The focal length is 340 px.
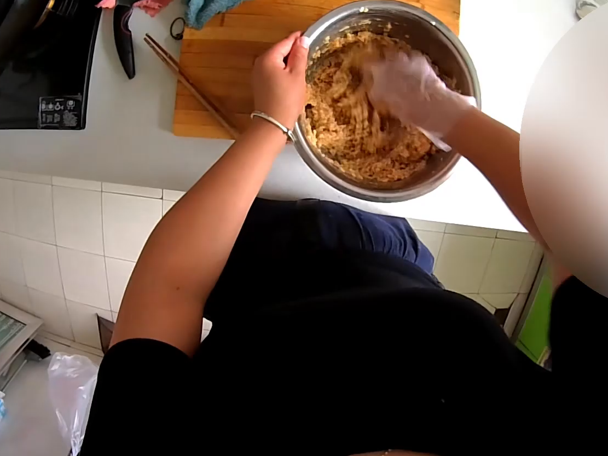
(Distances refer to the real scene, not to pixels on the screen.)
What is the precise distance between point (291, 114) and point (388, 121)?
0.627 feet

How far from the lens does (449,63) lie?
1.265 feet

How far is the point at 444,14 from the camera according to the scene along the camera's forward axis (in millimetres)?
425

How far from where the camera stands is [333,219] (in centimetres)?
40.1

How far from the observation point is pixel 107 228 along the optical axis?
1.266 m

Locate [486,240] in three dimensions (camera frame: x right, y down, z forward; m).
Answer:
(0.837, 0.068, 1.382)

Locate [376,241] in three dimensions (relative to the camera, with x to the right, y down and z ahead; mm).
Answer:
(84, 16, 386)

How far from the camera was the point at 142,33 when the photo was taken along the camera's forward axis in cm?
42.8

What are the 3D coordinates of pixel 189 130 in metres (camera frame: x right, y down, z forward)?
(-0.174, -0.145, 0.470)

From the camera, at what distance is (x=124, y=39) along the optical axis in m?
0.417

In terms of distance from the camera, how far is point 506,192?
299 mm

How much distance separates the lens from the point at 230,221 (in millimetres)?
325

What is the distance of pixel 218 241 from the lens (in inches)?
12.37

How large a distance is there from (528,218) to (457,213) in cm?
34.8
